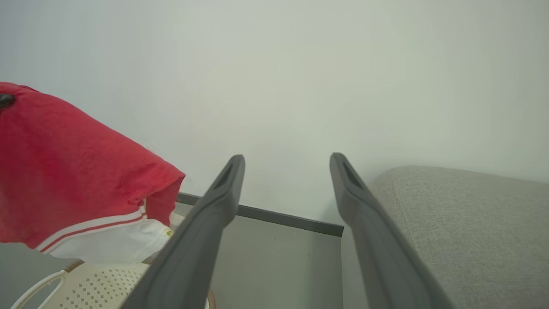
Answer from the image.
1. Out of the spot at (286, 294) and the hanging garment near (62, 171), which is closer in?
The hanging garment near (62, 171)
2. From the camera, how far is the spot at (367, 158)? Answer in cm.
43.9 centimeters
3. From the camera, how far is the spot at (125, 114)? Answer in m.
0.520 meters
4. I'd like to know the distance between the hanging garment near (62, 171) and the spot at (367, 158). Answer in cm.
46.3 centimeters
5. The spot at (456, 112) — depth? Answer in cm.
34.9 centimeters
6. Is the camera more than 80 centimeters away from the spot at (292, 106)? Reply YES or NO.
NO
